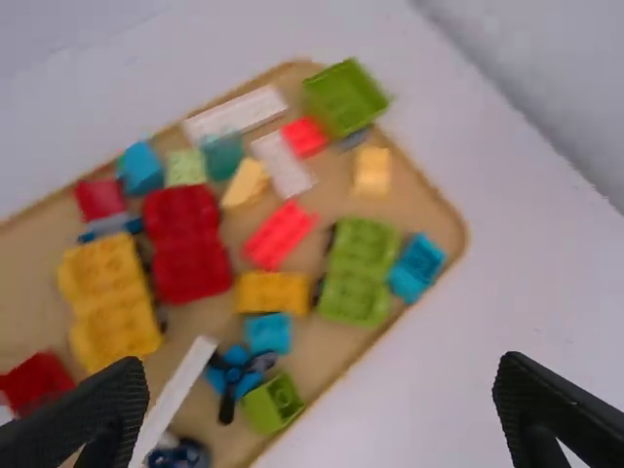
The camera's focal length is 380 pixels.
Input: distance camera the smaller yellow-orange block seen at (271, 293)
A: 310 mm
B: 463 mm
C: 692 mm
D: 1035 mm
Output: A
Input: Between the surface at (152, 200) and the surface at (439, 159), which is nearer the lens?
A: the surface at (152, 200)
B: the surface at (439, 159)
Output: A
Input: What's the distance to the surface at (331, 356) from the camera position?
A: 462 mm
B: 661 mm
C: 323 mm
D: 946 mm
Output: C
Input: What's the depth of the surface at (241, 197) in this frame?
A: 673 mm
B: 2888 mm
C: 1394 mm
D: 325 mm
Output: D
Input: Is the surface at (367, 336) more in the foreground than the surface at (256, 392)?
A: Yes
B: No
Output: B
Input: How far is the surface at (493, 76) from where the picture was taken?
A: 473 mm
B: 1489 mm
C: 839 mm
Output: A
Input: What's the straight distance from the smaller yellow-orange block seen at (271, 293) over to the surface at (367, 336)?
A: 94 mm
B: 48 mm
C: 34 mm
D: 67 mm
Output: A
